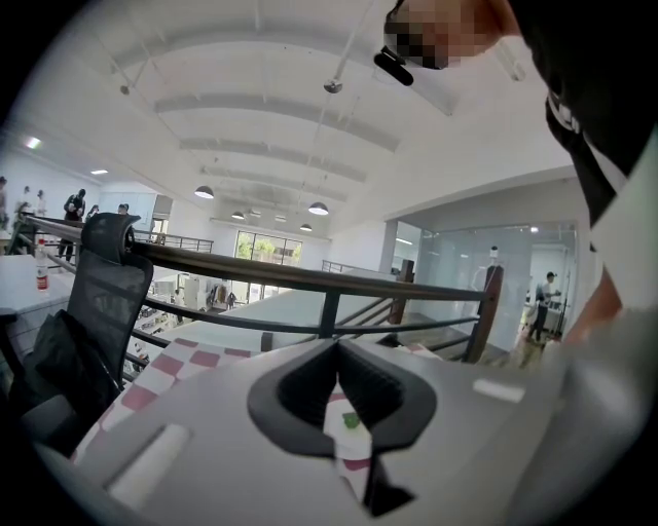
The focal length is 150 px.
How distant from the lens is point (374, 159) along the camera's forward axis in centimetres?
319.1

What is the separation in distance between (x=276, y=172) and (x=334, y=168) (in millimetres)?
1734

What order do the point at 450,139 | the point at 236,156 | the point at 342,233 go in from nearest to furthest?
1. the point at 450,139
2. the point at 236,156
3. the point at 342,233

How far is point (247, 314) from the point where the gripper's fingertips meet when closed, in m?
1.941

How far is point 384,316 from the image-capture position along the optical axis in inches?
96.04

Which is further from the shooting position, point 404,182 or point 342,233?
point 342,233

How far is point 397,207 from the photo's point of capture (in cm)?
269.4

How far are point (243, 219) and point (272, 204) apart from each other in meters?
1.213

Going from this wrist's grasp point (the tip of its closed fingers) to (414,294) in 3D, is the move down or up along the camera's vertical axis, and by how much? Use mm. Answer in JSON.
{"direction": "down", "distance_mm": 99}

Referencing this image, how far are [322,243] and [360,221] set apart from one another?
1.877 m

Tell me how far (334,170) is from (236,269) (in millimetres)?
4107

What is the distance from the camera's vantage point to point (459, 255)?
3.170 meters

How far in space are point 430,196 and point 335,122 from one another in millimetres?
2192

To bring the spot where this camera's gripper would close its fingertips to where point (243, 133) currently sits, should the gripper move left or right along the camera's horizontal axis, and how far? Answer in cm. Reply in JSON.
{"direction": "left", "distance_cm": 202.5}

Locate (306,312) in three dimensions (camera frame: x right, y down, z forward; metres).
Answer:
(-0.313, 0.634, 1.922)

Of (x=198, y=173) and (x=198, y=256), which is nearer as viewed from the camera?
(x=198, y=256)

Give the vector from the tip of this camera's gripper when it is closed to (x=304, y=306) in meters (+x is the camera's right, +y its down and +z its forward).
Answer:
(-0.347, 0.500, 1.816)

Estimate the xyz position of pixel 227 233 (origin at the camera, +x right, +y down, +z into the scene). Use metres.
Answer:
(-3.747, -1.080, 4.963)

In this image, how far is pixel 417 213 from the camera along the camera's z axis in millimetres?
2848

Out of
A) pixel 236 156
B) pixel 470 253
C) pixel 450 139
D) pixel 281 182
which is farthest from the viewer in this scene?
pixel 281 182

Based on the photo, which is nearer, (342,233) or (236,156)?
(236,156)

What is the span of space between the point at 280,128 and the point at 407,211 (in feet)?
10.175

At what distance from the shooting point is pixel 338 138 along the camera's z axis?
270.6cm

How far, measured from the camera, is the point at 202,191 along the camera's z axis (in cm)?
277.3

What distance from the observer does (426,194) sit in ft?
6.579

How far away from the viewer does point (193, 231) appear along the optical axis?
422.3 centimetres

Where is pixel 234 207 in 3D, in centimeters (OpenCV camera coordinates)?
(-357.3, -210.0, 503.5)
